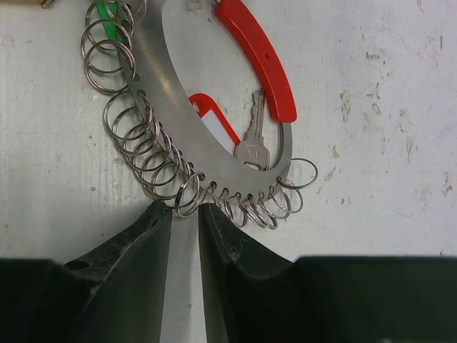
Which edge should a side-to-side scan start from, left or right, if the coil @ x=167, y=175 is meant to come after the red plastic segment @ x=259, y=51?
right
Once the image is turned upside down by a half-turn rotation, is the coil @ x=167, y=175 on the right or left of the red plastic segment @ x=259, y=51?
right
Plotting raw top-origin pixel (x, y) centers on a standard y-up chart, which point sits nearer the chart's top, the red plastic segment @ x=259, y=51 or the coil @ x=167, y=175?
the coil
